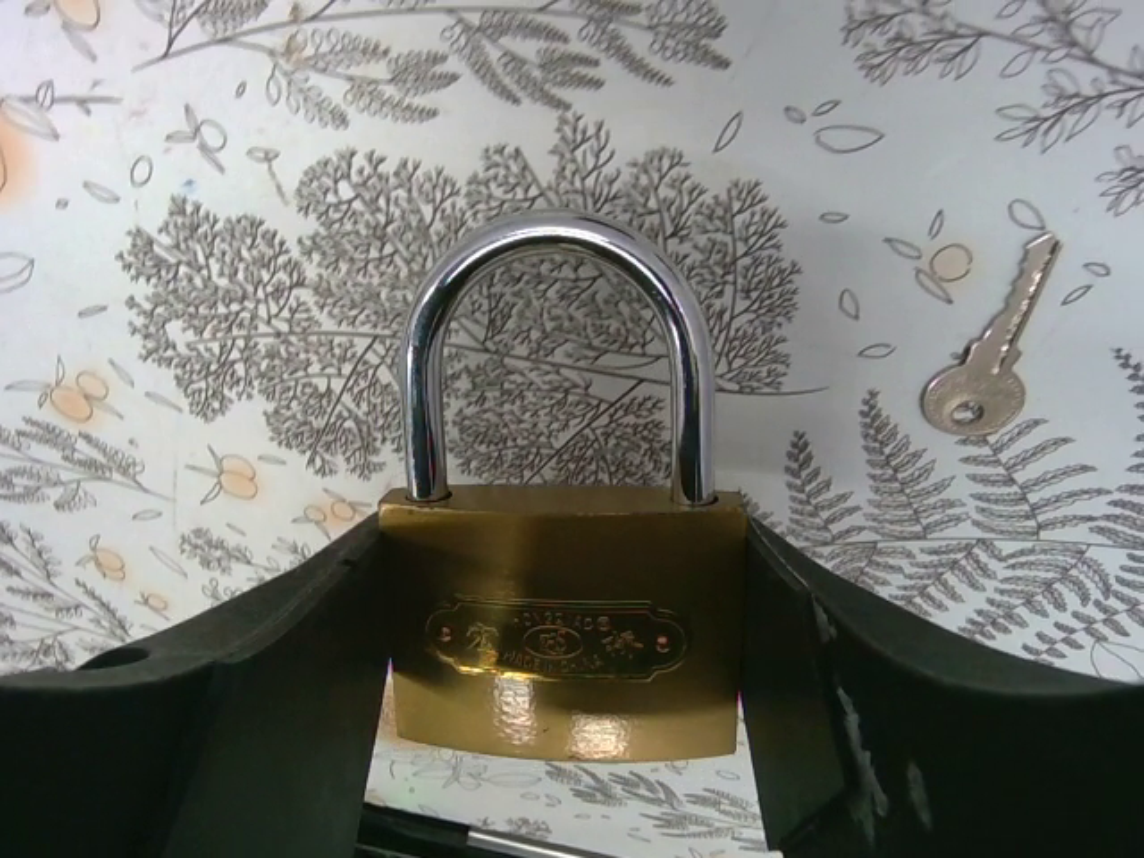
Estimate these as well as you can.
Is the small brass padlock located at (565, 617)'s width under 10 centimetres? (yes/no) yes
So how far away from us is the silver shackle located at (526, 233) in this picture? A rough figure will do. roughly 12 centimetres
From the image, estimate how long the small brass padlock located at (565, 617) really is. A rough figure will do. roughly 10 centimetres
